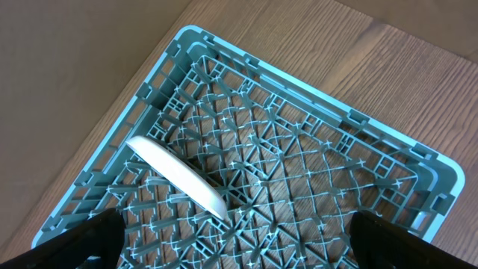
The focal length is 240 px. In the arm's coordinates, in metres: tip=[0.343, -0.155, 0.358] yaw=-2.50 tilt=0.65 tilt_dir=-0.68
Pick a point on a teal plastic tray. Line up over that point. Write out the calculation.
Teal plastic tray: at (302, 163)
Where the gripper would land: (274, 191)
Error right in the image: about 0.051 m
Error up in the image: about 0.050 m
Image right, in the arm's axes = (cos(yaw), sin(yaw)) = (cos(-2.50), sin(-2.50)) = (-0.801, -0.598)
Image up, in the arm's axes = (-sin(yaw), cos(yaw)) = (0.598, -0.801)
Move = error right * image right + error up * image up = 0.051 * (-0.801, -0.598) + 0.050 * (0.598, -0.801) = (-0.011, -0.071) m
New position = tip + move = (0.343, -0.155) + (-0.011, -0.071) = (0.332, -0.226) m
Distance to move = sqrt((-0.011)^2 + (-0.071)^2) = 0.072 m
Lined up before moving (within 0.02 m)? 0.072 >= 0.02, so no
